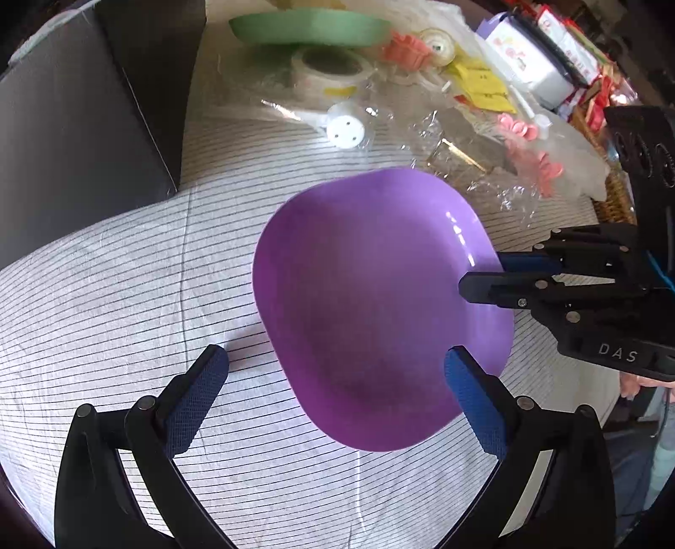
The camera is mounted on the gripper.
**Question:** At which pixel can you see the purple plate, and how far away, in mm?
**Answer:** (x=371, y=295), 141 millimeters

**Question:** Along the viewing direction, how far away is point (x=402, y=159)?
**Answer:** Maybe 173 millimeters.

